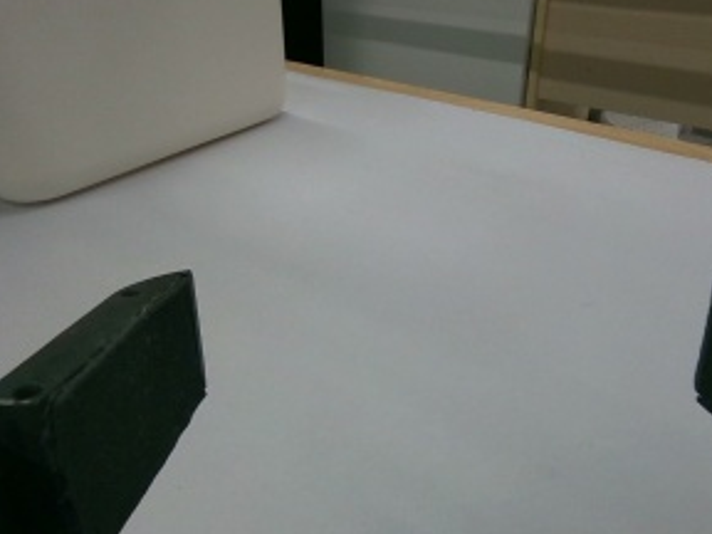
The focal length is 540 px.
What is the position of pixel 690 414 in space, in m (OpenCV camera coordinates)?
(0.123, 0.054, 0.188)

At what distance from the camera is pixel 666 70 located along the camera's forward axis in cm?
121.8

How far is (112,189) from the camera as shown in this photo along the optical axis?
369 mm

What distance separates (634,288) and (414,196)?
145mm

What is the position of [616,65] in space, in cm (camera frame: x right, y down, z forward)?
(65.8, -50.9, 128.9)

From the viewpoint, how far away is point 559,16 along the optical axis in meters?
1.32

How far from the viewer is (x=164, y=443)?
0.09 metres

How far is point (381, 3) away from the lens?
162.8 centimetres

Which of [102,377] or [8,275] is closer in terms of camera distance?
[102,377]

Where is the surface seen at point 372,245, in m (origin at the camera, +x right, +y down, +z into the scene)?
(0.009, -0.012, 0.296)

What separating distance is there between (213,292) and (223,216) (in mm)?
79

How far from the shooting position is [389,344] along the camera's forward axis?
9.04 inches

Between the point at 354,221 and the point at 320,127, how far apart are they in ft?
0.55

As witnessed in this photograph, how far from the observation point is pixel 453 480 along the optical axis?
0.17 meters

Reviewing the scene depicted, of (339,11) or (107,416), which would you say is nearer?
(107,416)

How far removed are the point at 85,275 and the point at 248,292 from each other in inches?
3.45

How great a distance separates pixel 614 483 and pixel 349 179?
0.833ft

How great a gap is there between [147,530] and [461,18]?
1.57 meters

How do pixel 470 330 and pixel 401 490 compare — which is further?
pixel 470 330

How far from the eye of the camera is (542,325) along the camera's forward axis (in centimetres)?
23.4

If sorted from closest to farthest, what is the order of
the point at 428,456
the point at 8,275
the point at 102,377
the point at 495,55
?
the point at 102,377 → the point at 428,456 → the point at 8,275 → the point at 495,55

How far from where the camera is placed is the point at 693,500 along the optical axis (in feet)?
0.53

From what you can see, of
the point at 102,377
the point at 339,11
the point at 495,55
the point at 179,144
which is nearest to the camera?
the point at 102,377
